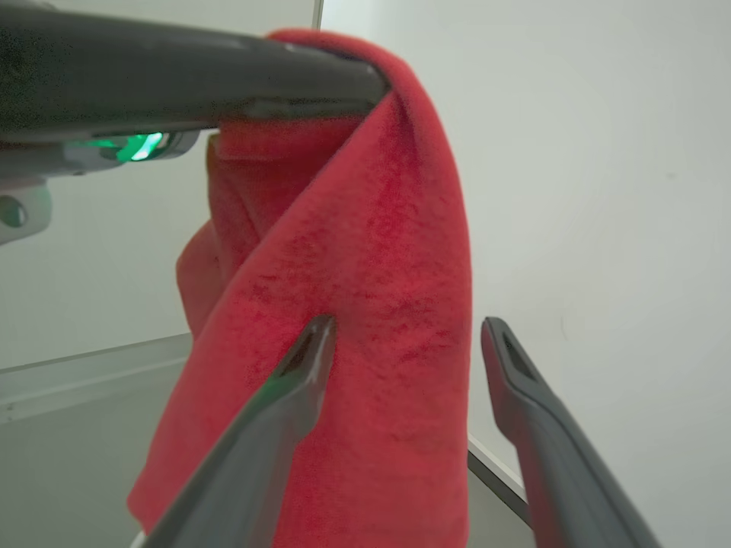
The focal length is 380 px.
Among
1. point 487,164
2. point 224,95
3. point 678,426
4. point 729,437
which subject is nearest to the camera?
point 224,95

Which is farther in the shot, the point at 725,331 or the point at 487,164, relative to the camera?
the point at 487,164

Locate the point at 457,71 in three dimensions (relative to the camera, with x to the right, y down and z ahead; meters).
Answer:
(0.164, -0.364, 0.673)

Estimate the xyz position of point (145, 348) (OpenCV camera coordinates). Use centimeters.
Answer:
(-41.4, 14.3, 74.0)

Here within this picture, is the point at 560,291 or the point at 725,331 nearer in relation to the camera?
the point at 725,331

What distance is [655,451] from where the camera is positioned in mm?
438

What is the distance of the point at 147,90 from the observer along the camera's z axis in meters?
0.072

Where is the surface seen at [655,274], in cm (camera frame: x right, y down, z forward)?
(37.2, -0.2, 43.3)

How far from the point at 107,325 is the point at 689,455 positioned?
930 millimetres

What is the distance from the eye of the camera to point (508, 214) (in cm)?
61.1

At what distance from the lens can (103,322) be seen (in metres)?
0.691

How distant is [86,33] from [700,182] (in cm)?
54.4

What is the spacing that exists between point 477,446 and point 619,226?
47.6cm

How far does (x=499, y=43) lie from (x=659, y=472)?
0.690 metres

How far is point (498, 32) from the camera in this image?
59.5 cm

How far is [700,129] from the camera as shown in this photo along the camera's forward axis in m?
0.384

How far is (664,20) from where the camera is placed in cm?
40.4

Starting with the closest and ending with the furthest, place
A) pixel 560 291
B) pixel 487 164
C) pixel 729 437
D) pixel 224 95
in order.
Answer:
pixel 224 95, pixel 729 437, pixel 560 291, pixel 487 164

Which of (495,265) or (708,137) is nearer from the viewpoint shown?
(708,137)

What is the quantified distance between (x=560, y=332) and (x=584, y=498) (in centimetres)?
56.5

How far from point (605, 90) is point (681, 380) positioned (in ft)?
1.291

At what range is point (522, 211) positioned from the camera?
0.589 meters

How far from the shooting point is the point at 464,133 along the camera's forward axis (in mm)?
675
